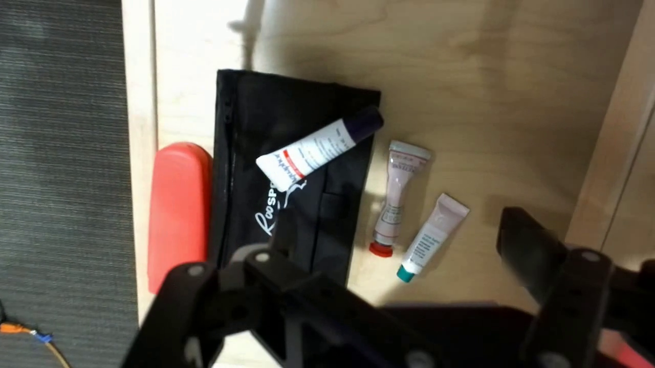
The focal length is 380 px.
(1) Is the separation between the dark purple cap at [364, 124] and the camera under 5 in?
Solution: no
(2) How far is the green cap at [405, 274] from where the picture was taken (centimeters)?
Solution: Its depth is about 26.8 cm.
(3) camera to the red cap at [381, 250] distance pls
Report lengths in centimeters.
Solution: The camera is 26.0 cm from the red cap at [381, 250].
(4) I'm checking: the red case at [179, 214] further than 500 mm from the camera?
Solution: no
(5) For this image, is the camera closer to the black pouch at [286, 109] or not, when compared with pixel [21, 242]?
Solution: yes
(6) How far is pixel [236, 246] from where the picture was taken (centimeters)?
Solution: It's about 26.0 cm away.
